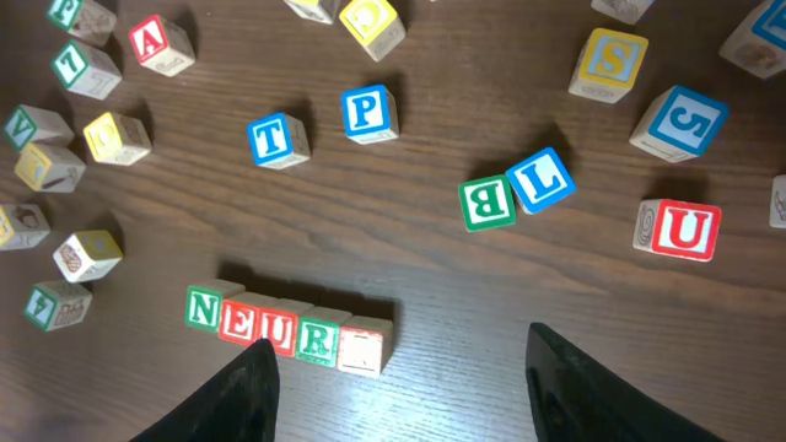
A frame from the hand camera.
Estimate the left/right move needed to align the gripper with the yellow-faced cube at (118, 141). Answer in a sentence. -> To line the gripper up with the yellow-faced cube at (118, 141), it needs to move 8.3 inches to the left.
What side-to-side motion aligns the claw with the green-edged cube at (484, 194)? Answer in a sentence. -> In the left-right direction, the green-edged cube at (484, 194) is displaced from the claw by 2.2 inches to the right.
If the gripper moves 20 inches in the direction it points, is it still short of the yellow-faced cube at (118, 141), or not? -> Nope
